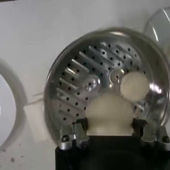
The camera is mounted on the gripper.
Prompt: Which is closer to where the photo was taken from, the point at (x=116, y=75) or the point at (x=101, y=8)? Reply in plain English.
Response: It's the point at (x=116, y=75).

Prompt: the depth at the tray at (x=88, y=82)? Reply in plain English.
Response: It's 37.3 cm away.

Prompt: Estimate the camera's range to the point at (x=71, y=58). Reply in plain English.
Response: Maybe 35.3 cm.

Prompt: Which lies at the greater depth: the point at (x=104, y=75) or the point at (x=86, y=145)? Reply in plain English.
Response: The point at (x=104, y=75) is deeper.

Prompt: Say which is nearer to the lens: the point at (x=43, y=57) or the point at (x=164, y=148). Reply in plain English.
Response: The point at (x=164, y=148) is closest.

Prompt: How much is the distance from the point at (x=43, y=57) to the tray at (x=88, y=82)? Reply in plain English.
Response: The distance is about 18.6 cm.

